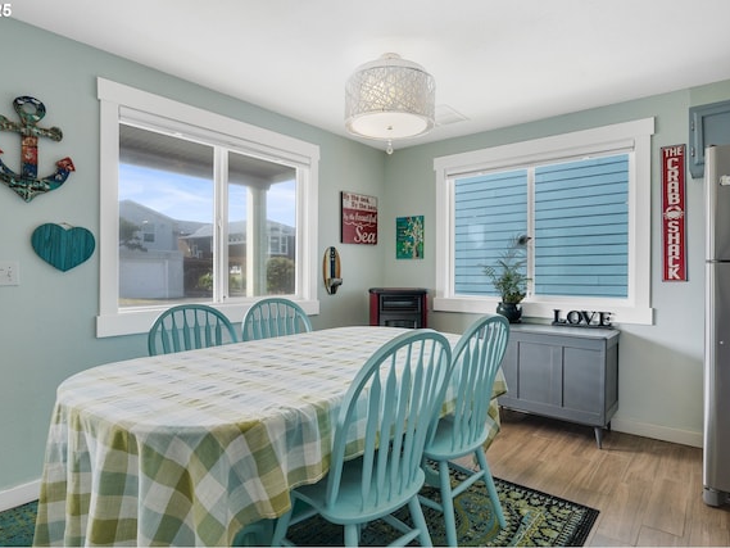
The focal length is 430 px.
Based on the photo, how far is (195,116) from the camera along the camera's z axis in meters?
2.85

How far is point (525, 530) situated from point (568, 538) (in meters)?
0.18

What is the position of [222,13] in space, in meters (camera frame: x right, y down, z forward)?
(-0.68, -1.25, 2.07)

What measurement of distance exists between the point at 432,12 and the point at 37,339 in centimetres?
254

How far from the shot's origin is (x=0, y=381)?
2.10 meters

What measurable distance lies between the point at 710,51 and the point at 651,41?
0.41 meters

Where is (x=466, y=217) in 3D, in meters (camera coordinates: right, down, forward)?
(0.94, -0.53, 4.03)

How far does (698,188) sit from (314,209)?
2757 mm

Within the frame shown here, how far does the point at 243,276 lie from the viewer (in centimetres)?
328

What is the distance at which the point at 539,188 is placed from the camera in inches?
143

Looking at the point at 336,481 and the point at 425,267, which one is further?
the point at 425,267

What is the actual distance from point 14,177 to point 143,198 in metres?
0.68

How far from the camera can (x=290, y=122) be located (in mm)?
3511

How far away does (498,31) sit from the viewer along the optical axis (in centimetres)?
222

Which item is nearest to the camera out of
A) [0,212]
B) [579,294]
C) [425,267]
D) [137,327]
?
[0,212]

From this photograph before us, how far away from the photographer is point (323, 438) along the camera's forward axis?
4.21 ft

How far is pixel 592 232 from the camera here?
3.38 m

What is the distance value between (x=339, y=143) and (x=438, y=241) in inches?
50.8

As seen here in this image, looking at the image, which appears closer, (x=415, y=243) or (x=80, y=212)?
(x=80, y=212)

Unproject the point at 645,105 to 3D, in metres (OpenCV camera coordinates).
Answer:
(1.98, -1.18, 3.06)

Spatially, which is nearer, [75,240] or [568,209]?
[75,240]

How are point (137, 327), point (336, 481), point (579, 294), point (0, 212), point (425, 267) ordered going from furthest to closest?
point (425, 267), point (579, 294), point (137, 327), point (0, 212), point (336, 481)

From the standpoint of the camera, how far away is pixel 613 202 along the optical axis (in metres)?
3.29
